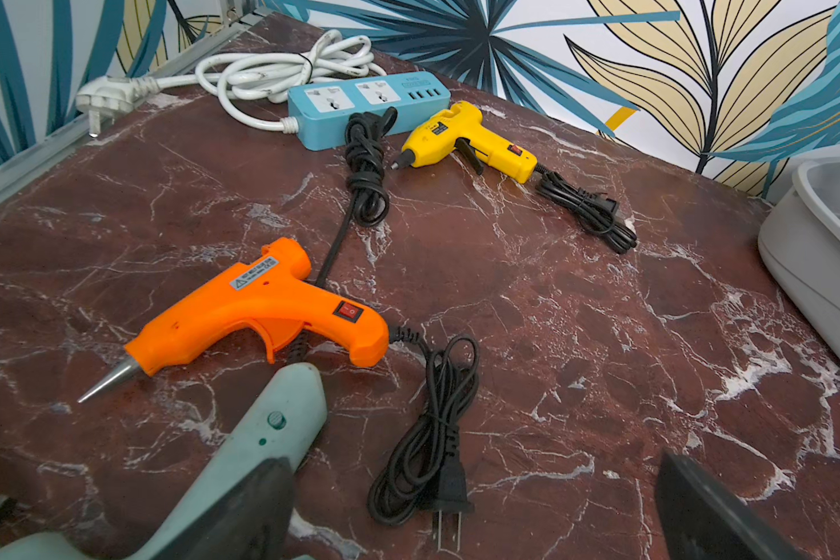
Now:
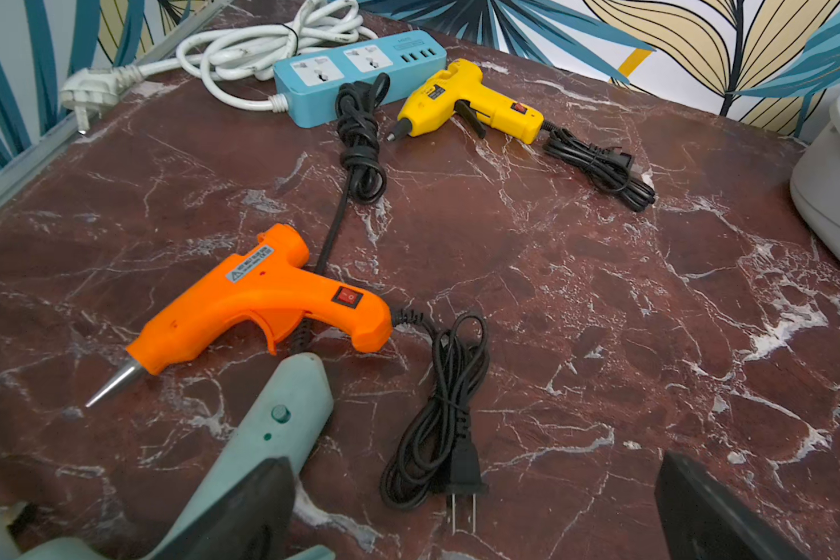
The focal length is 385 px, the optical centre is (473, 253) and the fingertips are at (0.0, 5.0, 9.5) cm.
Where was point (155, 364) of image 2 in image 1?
[152, 364]
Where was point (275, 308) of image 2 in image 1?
[276, 317]
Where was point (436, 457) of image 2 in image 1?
[425, 473]
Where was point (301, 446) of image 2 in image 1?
[295, 453]
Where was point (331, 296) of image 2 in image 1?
[333, 310]
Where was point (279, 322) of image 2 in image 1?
[279, 332]
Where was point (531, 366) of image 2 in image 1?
[518, 392]
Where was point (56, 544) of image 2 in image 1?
[38, 538]
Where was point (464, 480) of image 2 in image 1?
[451, 497]
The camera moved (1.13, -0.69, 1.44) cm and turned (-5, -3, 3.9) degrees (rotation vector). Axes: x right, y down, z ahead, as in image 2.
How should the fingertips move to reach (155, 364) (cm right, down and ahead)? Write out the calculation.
Match in image 1: (152, 364)
Lens distortion: small
With the camera's turn undone = (152, 364) rotated by (5, 3, -3.9) degrees = (198, 344)
Disparity in x = 198 - 155 = 43 px
Pixels from centre = 198 - 473 = -275 px
Depth = (focal length * move right - pixels from centre * move ahead) / disparity = (385 * 1.13 - (-275) * 1.44) / 43 = (435.05 - (-396)) / 43 = 831.05 / 43 = 19.3 cm
Right of the camera: about -16.0 cm
Down from the camera: about 5.2 cm
Offset = (right, down, depth) - fingertips = (-16.0, 5.2, 19.3) - (0.0, 5.0, 9.5) = (-16.0, 0.2, 9.8) cm
Between the fingers? no
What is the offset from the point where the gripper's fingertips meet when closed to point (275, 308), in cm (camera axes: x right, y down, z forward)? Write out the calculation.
Match in image 1: (276, 317)
Lens distortion: small
With the camera's turn undone = (276, 317) rotated by (5, 3, -3.9) degrees = (306, 294)
Disparity in x = 306 - 275 = 31 px
Pixels from centre = 306 - 473 = -167 px
Depth = (focal length * move right - pixels from centre * move ahead) / disparity = (385 * 1.13 - (-167) * 1.44) / 31 = (435.05 - (-240.48)) / 31 = 675.53 / 31 = 21.8 cm
Right of the camera: about -11.3 cm
Down from the camera: about 2.9 cm
Offset = (right, down, depth) - fingertips = (-11.3, 2.9, 21.8) - (0.0, 5.0, 9.5) = (-11.3, -2.1, 12.3) cm
Between the fingers? no
